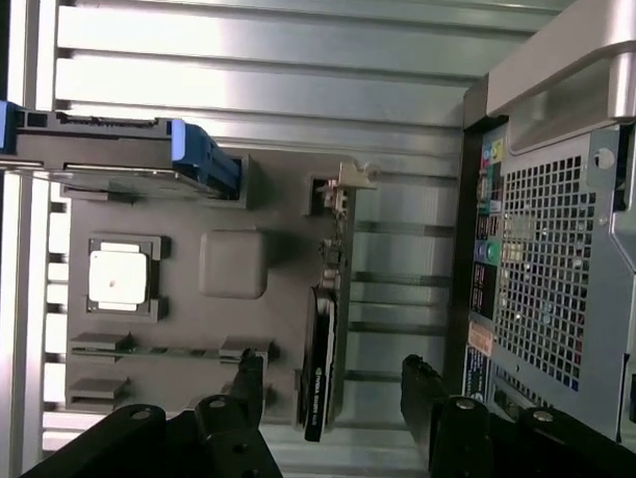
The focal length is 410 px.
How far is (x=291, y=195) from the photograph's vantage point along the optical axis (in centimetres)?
31.7

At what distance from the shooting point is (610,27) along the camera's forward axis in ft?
0.54

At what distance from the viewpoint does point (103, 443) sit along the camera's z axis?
0.267 feet

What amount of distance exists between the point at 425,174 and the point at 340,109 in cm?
8.4

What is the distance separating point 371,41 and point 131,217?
231 millimetres

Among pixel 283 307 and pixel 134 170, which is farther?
pixel 283 307

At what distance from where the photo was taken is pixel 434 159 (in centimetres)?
32.6

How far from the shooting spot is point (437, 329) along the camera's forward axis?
330mm

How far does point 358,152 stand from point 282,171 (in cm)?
6.2

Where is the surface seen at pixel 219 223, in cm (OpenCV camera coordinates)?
(-7.6, -1.2, 31.5)

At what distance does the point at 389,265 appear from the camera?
1.075ft

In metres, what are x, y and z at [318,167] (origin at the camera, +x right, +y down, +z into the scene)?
(0.000, -0.055, 0.317)

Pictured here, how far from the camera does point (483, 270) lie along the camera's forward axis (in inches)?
11.57

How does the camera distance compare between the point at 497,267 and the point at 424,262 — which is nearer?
the point at 497,267

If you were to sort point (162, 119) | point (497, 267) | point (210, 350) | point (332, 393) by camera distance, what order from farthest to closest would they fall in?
point (210, 350), point (497, 267), point (332, 393), point (162, 119)

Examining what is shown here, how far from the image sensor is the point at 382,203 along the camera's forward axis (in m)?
0.33

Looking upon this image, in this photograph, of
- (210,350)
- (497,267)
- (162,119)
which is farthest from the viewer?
(210,350)

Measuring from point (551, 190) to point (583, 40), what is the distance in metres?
0.07

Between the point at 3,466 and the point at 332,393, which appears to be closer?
the point at 332,393

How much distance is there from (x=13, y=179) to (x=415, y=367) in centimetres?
33.7

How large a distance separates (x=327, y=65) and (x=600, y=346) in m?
0.26

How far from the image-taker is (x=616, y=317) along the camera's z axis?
0.17 m

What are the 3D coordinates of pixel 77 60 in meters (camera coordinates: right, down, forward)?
(-0.189, -0.140, 0.318)
